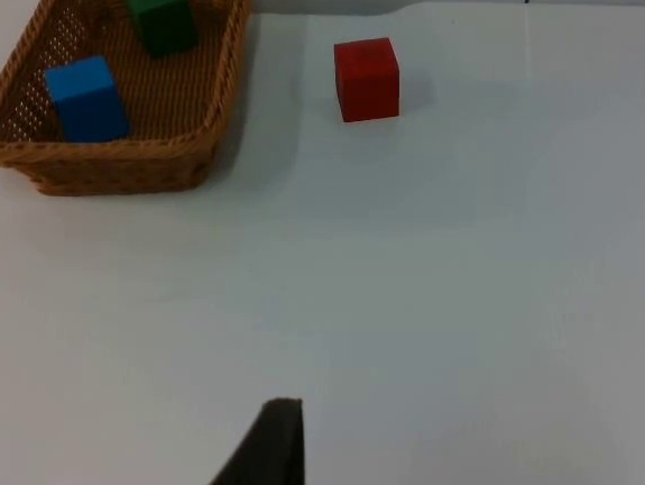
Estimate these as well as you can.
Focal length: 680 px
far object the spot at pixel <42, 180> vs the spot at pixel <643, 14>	The spot at pixel <643, 14>
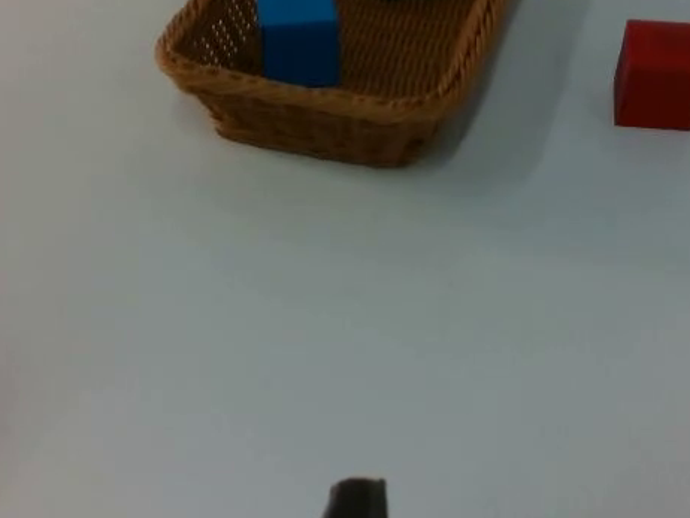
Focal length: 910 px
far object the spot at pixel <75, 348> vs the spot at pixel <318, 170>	The spot at pixel <318, 170>
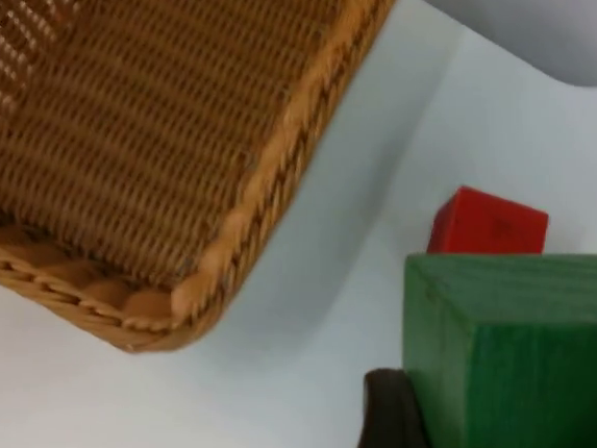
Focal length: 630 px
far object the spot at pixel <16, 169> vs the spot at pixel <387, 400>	The spot at pixel <16, 169>
